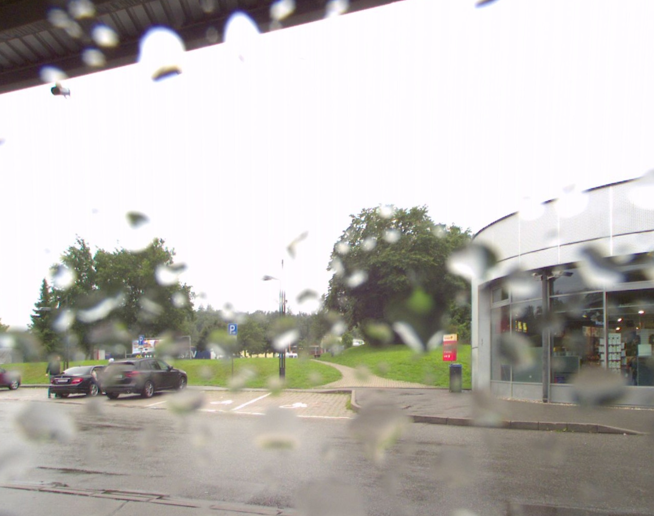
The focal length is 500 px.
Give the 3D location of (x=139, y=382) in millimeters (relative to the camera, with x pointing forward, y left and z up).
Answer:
(19150, 7495, -4894)

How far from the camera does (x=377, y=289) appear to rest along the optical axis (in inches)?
1801

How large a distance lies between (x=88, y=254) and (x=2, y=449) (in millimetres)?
51048

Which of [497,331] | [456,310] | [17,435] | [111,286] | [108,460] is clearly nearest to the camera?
[108,460]

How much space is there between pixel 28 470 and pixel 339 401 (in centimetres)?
1065

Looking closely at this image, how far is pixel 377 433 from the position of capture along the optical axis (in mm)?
9024

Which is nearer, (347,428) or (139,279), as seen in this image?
(347,428)

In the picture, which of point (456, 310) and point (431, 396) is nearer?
point (431, 396)

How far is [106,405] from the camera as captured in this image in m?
16.9

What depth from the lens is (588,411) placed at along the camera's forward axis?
1097 cm

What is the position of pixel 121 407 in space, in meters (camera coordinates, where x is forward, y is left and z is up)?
(15.70, 6.83, -4.86)

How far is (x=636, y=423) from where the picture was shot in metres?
9.61

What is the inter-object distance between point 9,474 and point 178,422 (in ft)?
18.2

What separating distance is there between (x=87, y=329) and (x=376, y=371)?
42150mm

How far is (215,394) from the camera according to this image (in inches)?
793

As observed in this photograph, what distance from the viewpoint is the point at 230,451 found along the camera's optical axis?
24.8 ft

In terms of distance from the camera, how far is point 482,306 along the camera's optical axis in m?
17.0

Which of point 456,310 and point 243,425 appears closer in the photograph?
point 243,425

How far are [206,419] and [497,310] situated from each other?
10329 mm

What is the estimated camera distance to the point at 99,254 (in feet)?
160

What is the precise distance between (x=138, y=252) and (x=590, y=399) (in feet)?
162

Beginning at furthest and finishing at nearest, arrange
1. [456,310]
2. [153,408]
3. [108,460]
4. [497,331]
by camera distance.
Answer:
[456,310] > [497,331] > [153,408] > [108,460]

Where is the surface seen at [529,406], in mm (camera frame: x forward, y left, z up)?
(12089, -4986, -3623)
